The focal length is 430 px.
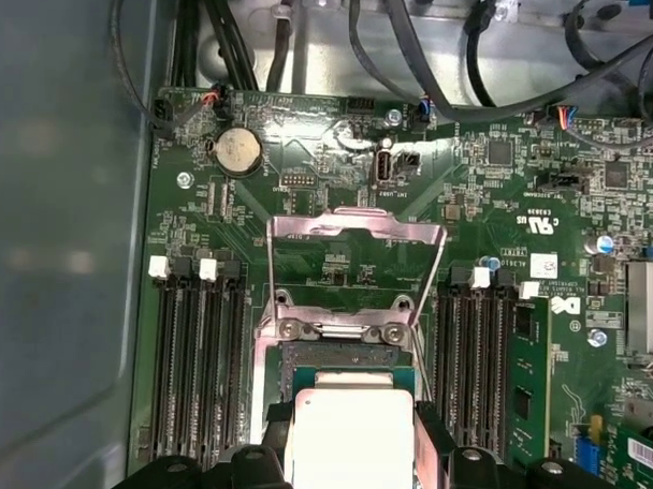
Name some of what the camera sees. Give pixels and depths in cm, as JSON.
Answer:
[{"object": "socket", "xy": [347, 354], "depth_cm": 18.8}]

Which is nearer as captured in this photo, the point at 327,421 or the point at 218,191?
the point at 327,421

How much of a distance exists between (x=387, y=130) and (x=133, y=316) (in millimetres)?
142

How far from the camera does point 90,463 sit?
0.526 feet

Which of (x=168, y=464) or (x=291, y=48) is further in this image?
(x=291, y=48)

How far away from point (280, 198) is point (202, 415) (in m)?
0.102

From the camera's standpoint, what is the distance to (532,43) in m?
0.221

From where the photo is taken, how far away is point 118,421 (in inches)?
7.07

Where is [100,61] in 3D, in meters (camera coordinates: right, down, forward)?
(-0.079, -0.064, 0.148)

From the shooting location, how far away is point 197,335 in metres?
0.188

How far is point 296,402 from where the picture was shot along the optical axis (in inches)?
5.90

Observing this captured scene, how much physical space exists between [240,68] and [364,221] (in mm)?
119

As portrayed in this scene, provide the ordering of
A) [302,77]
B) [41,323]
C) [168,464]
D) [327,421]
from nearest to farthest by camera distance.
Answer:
[168,464] → [41,323] → [327,421] → [302,77]

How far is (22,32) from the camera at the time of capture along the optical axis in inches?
4.11

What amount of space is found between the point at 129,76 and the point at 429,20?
0.149 meters

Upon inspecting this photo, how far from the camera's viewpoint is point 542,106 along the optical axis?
19.9 centimetres

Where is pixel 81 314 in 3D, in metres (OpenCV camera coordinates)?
(-0.084, 0.024, 0.146)

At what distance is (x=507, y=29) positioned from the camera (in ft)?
0.724
